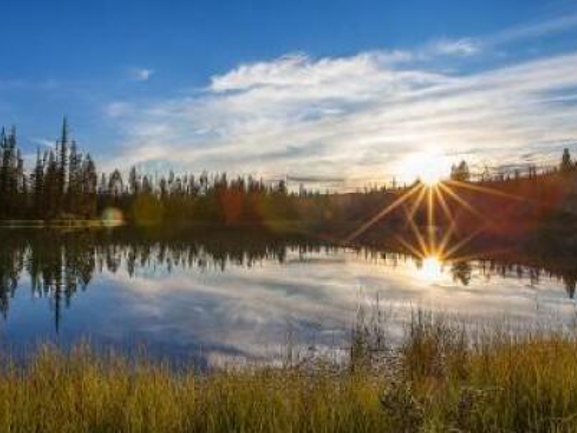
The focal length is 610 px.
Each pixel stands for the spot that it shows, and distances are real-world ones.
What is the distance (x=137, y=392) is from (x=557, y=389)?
4.35 meters

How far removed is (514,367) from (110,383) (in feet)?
16.2

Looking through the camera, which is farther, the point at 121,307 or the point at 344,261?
the point at 344,261

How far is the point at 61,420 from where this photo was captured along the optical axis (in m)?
5.97

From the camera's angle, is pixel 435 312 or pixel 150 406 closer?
pixel 150 406

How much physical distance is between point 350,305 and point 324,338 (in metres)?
5.83

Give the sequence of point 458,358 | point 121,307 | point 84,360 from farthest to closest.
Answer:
point 121,307, point 458,358, point 84,360

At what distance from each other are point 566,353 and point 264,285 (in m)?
19.4

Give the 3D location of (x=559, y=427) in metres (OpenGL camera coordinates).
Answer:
(2.25, -1.76, -5.13)

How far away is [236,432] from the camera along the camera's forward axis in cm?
578

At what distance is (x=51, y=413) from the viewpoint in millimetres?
6095

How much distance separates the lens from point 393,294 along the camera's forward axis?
2454cm

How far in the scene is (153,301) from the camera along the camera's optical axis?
22.5 metres

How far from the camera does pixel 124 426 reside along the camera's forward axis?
228 inches

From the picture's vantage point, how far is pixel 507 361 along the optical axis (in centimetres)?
820

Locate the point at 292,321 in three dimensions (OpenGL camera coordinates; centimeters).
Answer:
(13, -310, -1805)

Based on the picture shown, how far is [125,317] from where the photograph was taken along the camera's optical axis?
19.2 metres

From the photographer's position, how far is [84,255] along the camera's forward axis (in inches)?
1597

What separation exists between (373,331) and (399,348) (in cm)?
224

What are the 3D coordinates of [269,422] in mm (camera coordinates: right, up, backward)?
(-170, -1875, -5611)

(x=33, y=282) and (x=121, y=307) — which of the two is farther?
(x=33, y=282)

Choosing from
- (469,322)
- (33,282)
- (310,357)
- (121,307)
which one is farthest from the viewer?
(33,282)

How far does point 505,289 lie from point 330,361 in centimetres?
1618
